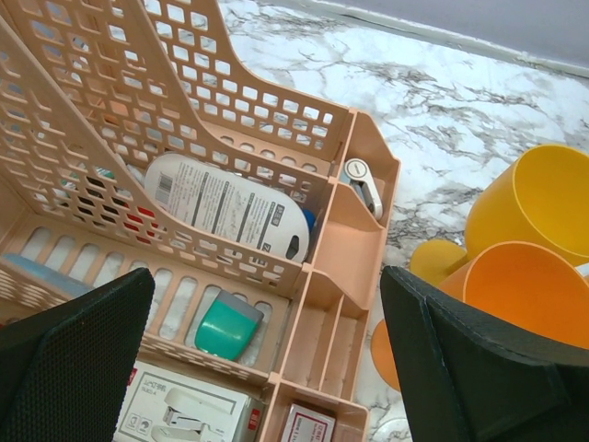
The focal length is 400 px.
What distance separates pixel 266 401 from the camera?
27.4cm

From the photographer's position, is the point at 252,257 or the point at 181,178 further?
the point at 181,178

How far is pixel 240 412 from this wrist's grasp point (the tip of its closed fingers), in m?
0.146

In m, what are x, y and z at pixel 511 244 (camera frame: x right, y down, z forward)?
(0.127, 0.014, 0.235)

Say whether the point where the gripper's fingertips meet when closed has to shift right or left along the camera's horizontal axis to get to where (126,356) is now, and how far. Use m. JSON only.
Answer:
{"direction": "left", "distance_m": 0.041}

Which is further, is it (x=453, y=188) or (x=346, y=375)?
(x=453, y=188)

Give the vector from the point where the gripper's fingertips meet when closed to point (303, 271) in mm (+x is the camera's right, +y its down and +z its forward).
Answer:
(17, 16, 142)

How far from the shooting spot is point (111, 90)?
31.0 cm

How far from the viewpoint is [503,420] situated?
0.227 feet

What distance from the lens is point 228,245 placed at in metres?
0.294

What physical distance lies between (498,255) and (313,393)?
0.145 meters

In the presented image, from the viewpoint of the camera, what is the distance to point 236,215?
1.134 ft

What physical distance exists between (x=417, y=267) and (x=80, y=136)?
0.319m

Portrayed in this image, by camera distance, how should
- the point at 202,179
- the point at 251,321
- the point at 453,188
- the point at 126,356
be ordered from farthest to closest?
1. the point at 453,188
2. the point at 202,179
3. the point at 251,321
4. the point at 126,356

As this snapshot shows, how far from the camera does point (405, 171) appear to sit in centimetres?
45.7

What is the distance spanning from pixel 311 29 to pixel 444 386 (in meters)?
0.535

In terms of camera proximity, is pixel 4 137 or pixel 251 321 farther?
pixel 251 321

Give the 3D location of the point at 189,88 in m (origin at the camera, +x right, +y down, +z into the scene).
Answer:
(-0.109, -0.136, 0.408)

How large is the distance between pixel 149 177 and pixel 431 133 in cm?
33.1

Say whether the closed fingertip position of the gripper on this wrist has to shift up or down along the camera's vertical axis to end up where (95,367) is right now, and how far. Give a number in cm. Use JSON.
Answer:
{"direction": "down", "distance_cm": 1.8}

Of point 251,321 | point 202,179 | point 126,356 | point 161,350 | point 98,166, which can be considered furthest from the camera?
point 202,179

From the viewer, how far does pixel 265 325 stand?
352mm

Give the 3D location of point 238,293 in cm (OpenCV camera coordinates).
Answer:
(-5.1, 6.6, 36.1)

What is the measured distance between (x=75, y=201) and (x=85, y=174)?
0.061m

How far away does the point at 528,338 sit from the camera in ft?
0.272

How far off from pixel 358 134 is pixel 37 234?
31.5 centimetres

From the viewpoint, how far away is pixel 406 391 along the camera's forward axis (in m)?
0.123
